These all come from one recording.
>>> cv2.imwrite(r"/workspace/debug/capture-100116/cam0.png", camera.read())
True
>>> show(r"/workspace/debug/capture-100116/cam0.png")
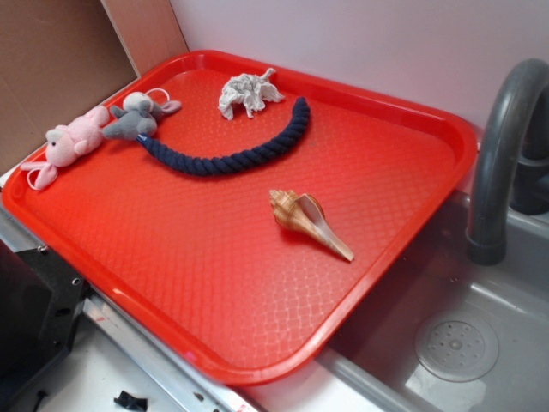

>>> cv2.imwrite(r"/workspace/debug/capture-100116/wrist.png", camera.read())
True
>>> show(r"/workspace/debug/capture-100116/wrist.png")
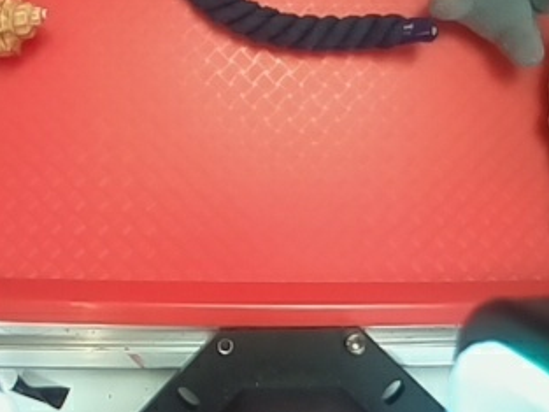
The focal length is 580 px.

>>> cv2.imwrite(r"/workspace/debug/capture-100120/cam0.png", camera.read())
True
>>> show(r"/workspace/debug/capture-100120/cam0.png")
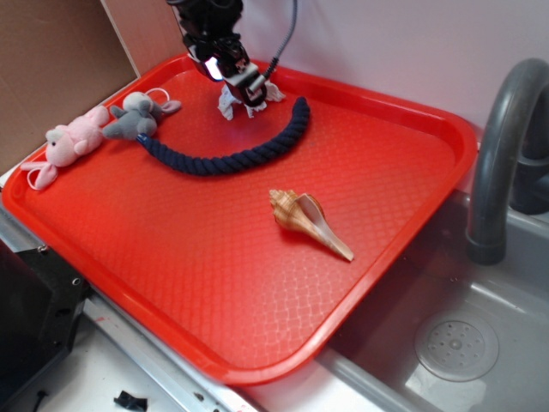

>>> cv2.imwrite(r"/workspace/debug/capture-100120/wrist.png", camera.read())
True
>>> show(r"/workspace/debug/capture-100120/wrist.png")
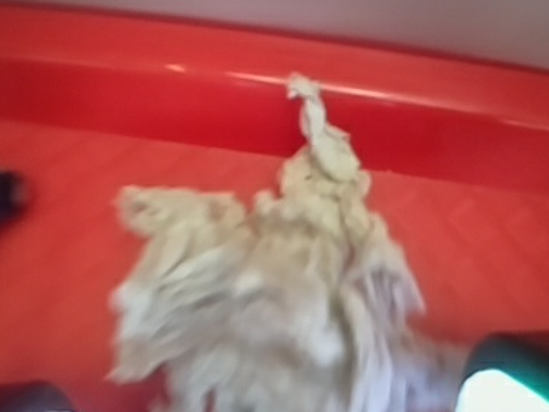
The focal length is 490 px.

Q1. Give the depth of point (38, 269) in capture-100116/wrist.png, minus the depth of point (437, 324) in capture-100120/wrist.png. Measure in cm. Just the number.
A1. 18.1

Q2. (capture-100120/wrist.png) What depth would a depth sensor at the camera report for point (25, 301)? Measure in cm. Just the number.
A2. 10.4

